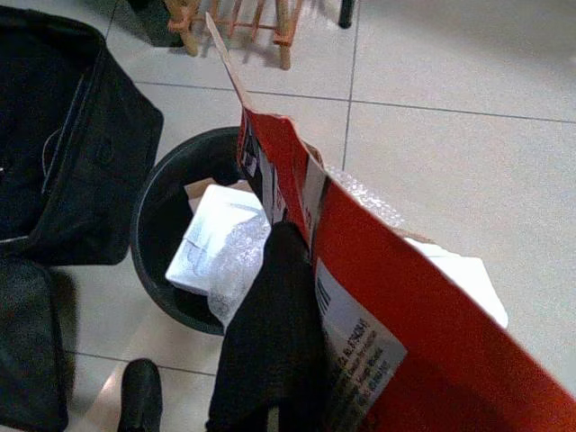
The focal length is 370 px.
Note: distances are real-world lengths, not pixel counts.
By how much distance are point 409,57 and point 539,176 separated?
32.2 centimetres

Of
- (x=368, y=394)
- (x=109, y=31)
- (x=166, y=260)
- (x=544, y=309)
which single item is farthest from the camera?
(x=109, y=31)

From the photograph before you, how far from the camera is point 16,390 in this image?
55.8 centimetres

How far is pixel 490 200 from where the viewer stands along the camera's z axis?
630 mm

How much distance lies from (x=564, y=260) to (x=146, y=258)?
642 mm

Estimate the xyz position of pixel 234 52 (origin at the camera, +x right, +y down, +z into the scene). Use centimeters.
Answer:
(-10.6, -31.8, 71.6)

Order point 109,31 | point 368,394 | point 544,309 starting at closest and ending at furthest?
point 368,394 < point 544,309 < point 109,31

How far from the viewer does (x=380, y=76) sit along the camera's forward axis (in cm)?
69.8

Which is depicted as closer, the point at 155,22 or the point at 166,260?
the point at 166,260

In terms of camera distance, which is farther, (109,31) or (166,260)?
(109,31)

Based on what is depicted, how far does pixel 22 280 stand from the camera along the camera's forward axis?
483 millimetres

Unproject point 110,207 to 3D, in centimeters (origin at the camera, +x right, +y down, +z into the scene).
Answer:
(-26.6, -0.9, 54.3)

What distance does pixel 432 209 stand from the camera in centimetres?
63.5

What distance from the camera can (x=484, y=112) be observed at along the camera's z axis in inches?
26.28

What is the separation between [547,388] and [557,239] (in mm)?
700

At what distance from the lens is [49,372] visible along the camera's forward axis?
54.2 centimetres

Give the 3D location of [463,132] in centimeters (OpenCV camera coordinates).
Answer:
(31.9, -14.8, 66.2)

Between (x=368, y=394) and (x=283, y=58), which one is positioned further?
(x=283, y=58)

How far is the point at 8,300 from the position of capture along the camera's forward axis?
19.80 inches

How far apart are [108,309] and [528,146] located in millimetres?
794

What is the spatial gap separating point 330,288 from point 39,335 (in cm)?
60.5

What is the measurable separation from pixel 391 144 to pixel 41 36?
1.888 ft

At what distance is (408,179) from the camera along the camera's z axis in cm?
65.1
